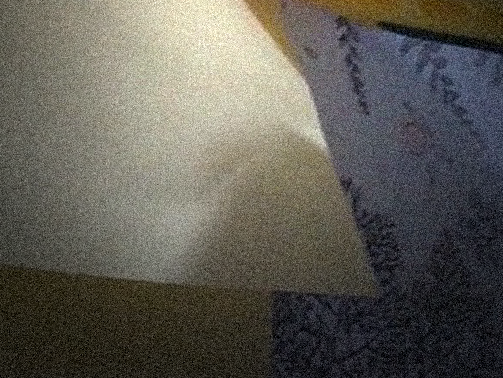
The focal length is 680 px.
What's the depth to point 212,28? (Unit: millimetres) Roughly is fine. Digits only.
107
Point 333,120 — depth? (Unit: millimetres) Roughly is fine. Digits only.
134
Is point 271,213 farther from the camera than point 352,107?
no
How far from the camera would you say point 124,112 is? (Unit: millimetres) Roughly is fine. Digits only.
96
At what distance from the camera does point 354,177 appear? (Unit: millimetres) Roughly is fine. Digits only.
135
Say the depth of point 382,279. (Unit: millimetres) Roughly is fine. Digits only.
136
